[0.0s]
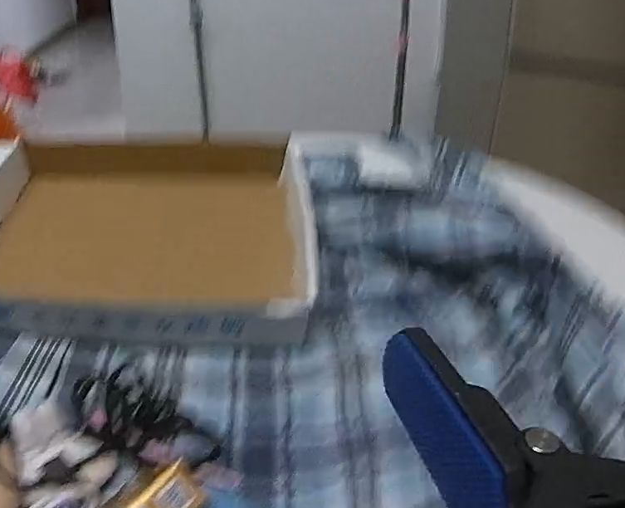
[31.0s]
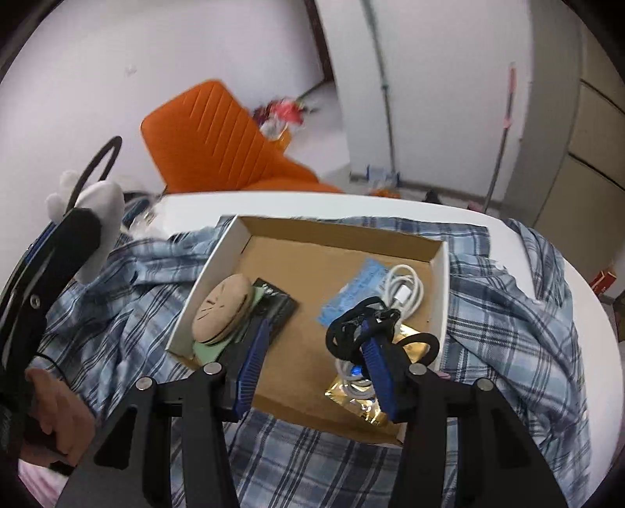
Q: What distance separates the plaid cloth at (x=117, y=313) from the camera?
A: about 285 mm
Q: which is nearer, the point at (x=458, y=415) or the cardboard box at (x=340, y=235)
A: the point at (x=458, y=415)
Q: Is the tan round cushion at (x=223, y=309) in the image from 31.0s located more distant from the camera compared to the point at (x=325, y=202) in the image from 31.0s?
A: nope
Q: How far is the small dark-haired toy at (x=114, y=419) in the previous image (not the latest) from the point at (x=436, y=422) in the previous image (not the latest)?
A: about 183 mm
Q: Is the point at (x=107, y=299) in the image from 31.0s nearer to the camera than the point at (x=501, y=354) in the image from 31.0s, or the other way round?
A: the point at (x=501, y=354) in the image from 31.0s
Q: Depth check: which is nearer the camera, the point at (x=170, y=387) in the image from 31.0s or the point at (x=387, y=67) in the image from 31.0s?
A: the point at (x=170, y=387) in the image from 31.0s
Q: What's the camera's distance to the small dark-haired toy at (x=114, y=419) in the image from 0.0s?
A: about 227 mm
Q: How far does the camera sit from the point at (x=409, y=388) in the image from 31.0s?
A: about 68 mm
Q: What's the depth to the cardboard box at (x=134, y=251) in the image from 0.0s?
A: about 350 mm
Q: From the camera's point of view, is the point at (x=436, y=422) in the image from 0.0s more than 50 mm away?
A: yep
